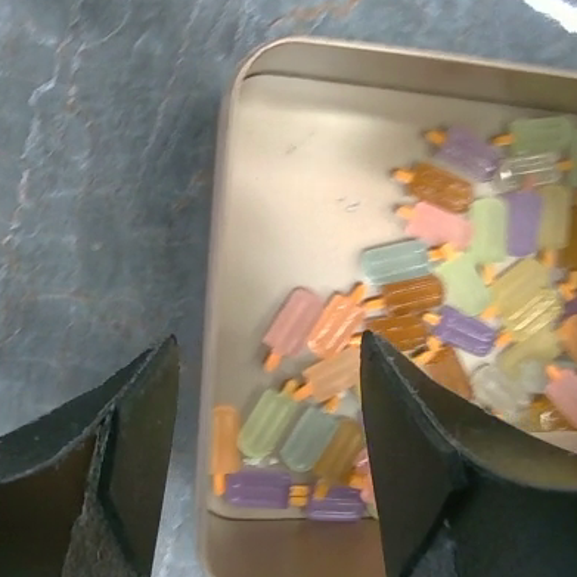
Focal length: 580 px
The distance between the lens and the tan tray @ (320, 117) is 23.1 centimetres.
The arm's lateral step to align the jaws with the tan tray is 2.0 centimetres to the right.
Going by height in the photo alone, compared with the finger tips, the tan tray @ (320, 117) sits higher.
